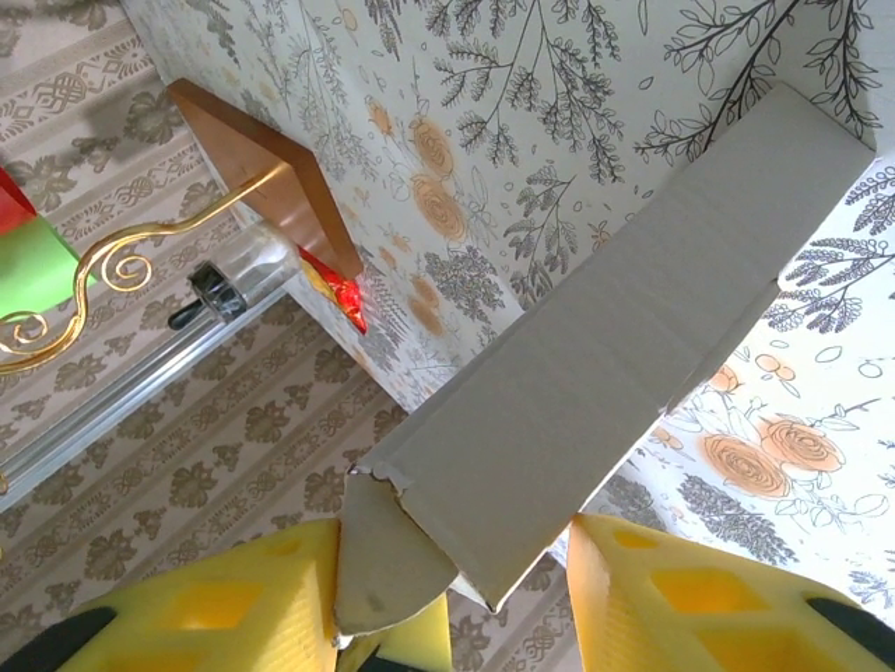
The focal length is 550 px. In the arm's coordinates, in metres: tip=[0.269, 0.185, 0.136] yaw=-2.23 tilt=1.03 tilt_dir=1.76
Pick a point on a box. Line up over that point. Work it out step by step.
Box: at (616, 378)
Going straight down, the gripper lands at: (838, 159)
Gap right in the picture ≈ -0.001 m
Gap up in the picture ≈ 0.011 m (measured parallel to the ground, though from here the point appears below the landing spot)
Picture right, in the arm's axes = (cos(yaw), sin(yaw)) = (cos(-2.23), sin(-2.23)) = (-0.612, -0.790)
Picture up, in the arm's axes = (-sin(yaw), cos(yaw)) = (0.790, -0.612)
Move = gap right * picture right + gap up * picture up = -0.001 * (-0.612, -0.790) + 0.011 * (0.790, -0.612) = (0.009, -0.006) m
Goal = tip + move = (0.269, 0.185) + (0.009, -0.006) = (0.278, 0.179) m
Length of the move = sqrt(0.009^2 + (-0.006)^2) = 0.011 m
Already lined up (within 0.02 m)? 0.011 < 0.02, so yes
